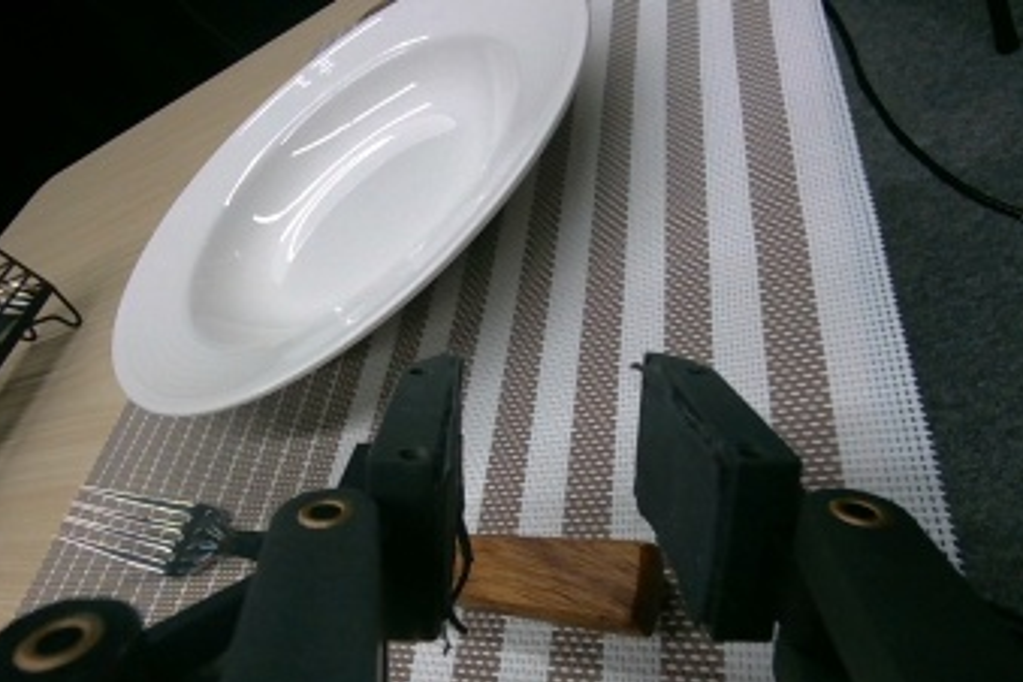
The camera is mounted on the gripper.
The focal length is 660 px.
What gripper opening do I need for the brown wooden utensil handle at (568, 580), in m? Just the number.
0.015
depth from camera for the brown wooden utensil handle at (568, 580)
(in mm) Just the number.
128
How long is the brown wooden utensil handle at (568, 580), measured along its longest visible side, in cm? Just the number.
4.0
